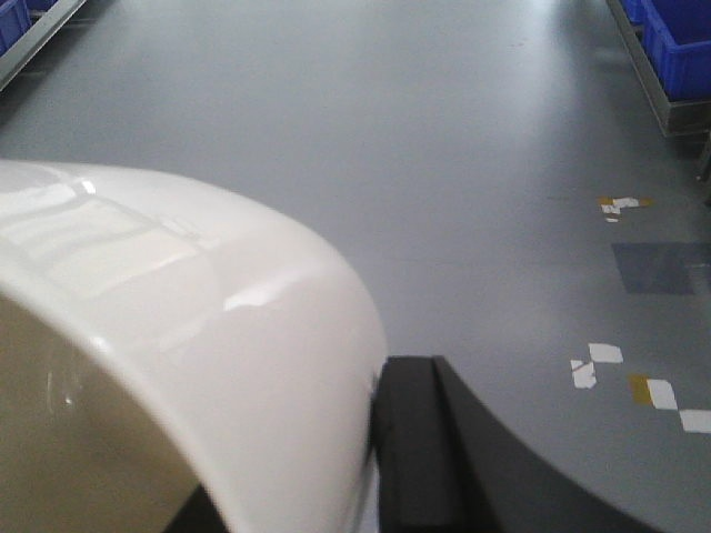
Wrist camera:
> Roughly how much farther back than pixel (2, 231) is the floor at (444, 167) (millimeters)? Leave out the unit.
1631
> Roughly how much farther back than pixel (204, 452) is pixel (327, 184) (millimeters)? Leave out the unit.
1648
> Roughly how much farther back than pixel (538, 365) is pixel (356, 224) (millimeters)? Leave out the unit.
406
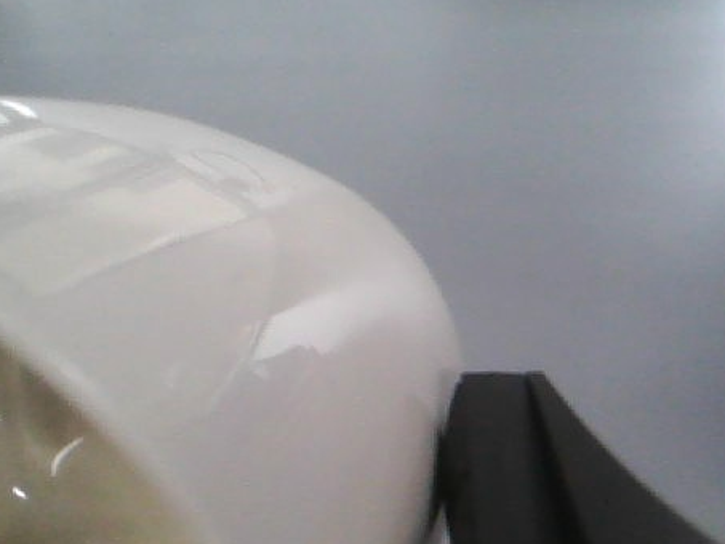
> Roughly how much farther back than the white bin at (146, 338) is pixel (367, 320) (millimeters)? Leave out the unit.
21
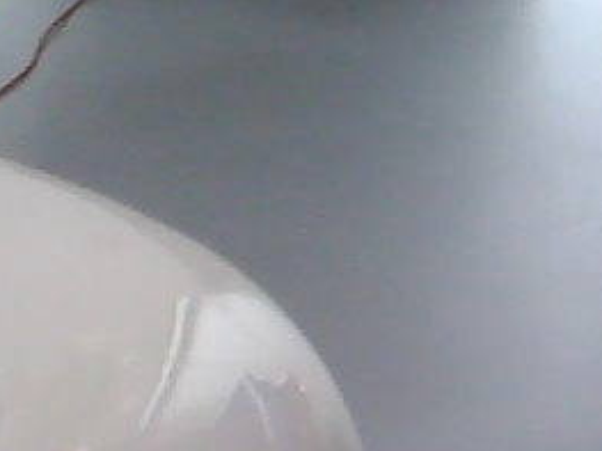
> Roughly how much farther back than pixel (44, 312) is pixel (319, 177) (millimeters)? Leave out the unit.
1342
